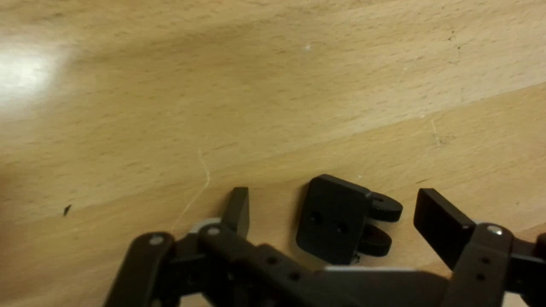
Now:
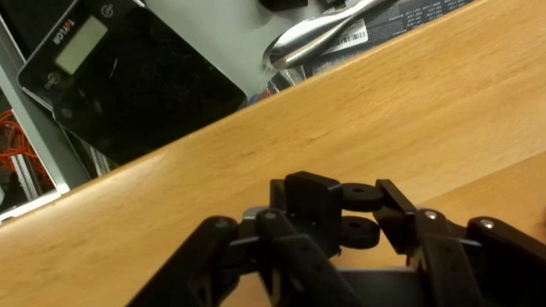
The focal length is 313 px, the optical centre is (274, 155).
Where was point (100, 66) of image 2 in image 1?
out of view
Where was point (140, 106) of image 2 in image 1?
out of view
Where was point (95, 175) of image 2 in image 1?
out of view
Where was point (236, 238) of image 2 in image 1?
on the gripper
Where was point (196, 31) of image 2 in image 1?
out of view
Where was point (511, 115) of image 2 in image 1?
out of view
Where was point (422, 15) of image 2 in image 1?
out of view
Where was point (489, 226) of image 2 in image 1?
on the gripper
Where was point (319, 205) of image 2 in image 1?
moved
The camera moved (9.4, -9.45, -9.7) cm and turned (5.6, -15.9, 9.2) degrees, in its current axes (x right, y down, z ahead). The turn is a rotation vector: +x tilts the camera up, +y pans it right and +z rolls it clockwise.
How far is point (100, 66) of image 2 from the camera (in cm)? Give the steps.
In image 1: out of view, so can't triangulate
Depth by eye ≈ 31.9 cm
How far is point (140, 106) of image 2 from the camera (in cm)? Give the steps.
In image 1: out of view, so can't triangulate
Depth by eye ≈ 32.8 cm
